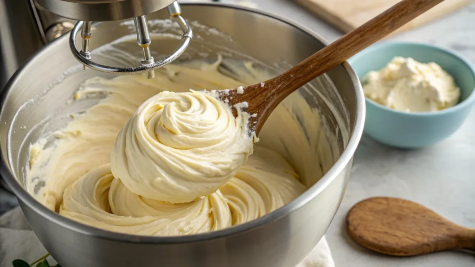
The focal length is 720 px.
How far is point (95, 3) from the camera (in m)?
0.36
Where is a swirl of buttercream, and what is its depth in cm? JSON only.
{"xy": [180, 147], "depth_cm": 45.8}
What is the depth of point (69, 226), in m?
0.37
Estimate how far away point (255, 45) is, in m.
0.51
